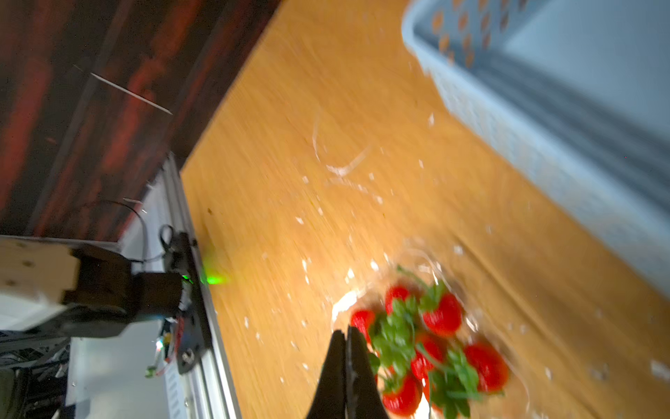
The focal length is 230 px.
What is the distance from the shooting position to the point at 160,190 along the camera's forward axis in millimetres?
526

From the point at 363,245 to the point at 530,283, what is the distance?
0.404ft

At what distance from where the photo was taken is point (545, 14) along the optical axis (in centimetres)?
17.2

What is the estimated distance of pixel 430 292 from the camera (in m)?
0.176

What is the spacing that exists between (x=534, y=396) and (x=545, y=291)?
0.058 m

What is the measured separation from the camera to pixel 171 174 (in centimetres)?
51.2

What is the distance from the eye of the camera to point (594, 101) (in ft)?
0.488

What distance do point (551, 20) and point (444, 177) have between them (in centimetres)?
12.5

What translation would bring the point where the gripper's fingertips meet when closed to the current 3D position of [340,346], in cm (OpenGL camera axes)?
(0.1, 0.5, 1.3)

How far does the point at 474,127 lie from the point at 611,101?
0.073 meters

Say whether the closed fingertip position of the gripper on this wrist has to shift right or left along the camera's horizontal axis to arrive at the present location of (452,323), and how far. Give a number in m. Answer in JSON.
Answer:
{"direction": "right", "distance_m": 0.080}

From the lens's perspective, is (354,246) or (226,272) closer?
(354,246)

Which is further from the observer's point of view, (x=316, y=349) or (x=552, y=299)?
(x=316, y=349)

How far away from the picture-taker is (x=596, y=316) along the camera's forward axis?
5.14 inches

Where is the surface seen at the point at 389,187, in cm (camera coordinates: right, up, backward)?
(5.0, 1.8, -22.0)

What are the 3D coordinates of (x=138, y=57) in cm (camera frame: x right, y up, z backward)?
(-34.5, 24.5, -40.9)

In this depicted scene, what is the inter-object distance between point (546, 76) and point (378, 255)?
17.4 centimetres

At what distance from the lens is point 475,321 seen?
0.161m

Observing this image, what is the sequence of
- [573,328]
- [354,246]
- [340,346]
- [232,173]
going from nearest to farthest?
[340,346]
[573,328]
[354,246]
[232,173]

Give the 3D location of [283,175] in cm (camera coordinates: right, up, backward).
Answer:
(-6.9, 4.1, -31.2)

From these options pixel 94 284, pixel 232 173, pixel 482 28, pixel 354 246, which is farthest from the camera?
pixel 232 173

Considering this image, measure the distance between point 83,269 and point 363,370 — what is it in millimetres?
349

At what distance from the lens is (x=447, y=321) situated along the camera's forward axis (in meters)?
0.162

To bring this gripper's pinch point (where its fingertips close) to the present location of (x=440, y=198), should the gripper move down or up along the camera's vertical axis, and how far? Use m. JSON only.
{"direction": "up", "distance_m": 0.058}

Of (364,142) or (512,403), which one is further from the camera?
(364,142)

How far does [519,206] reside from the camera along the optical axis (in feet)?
0.526

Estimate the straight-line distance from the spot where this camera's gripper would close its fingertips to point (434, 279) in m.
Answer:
0.114
